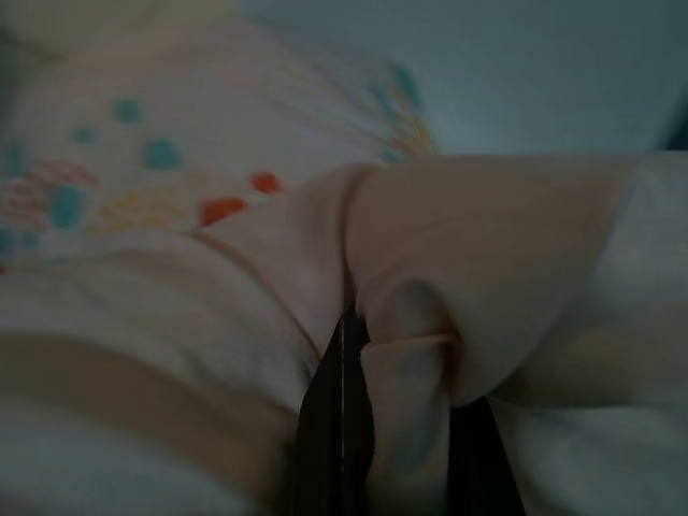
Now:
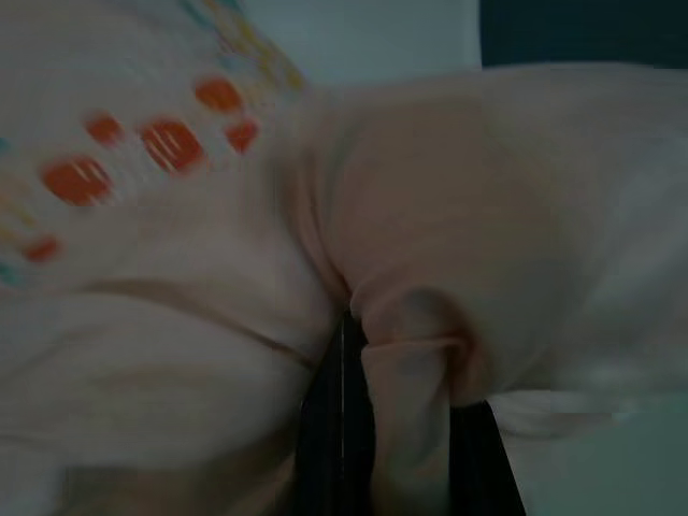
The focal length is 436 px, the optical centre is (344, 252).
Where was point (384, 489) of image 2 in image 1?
on the gripper
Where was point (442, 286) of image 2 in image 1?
moved
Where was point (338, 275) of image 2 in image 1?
moved
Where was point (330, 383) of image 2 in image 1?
on the gripper
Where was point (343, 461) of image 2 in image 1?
on the gripper
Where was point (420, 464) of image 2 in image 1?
on the gripper
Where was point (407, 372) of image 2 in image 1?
moved
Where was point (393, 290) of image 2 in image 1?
moved
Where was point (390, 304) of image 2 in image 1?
moved
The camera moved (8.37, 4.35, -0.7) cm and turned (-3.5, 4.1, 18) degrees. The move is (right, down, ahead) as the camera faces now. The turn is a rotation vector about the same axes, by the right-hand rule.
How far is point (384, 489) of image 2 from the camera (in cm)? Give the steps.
Same point in image 1: it moves with the camera, so can't triangulate
Depth ≈ 6.2 cm
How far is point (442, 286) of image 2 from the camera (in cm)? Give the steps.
Same point in image 1: it moved, so can't triangulate
Depth ≈ 6.8 cm
